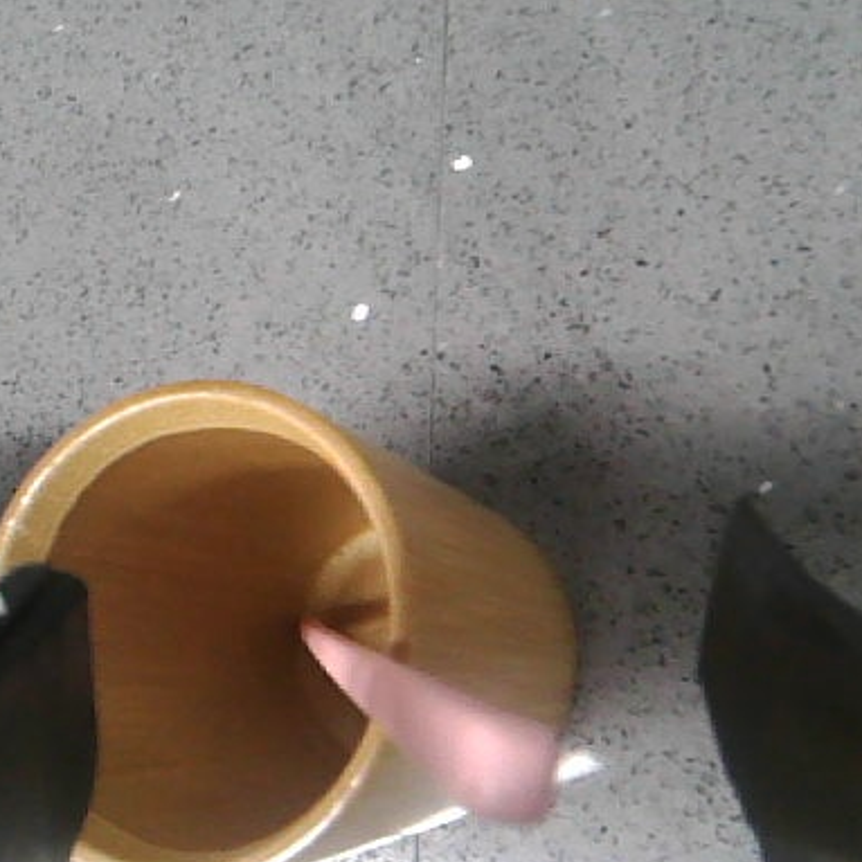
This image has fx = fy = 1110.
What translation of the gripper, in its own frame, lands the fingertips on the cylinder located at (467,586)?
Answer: It's 0.014 metres right, 0.041 metres down and 0.071 metres forward.
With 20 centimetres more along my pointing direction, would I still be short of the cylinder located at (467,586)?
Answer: nope
